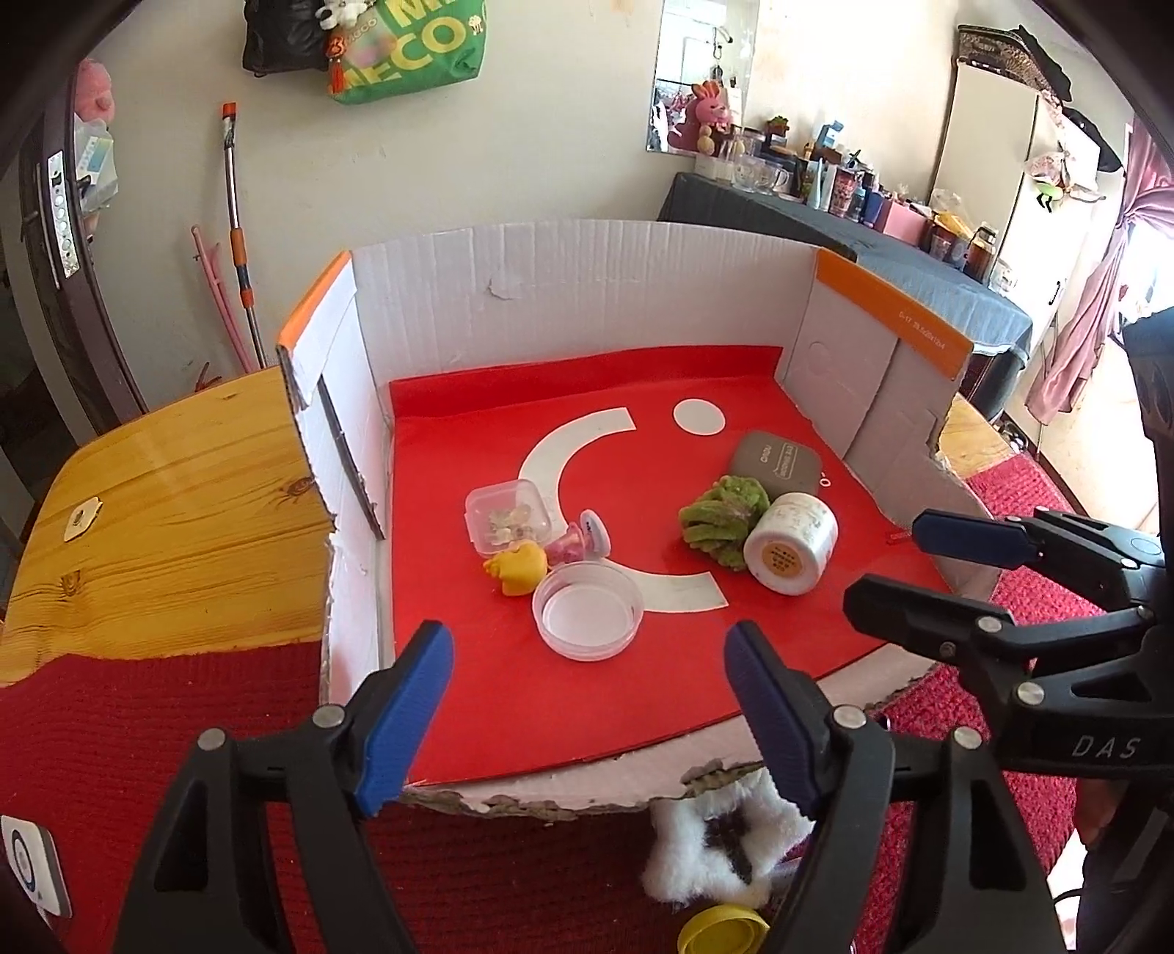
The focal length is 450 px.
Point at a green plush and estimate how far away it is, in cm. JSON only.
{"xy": [719, 521], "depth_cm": 18.1}
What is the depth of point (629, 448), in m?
0.244
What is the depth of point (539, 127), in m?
0.807
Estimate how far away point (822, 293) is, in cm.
23.8
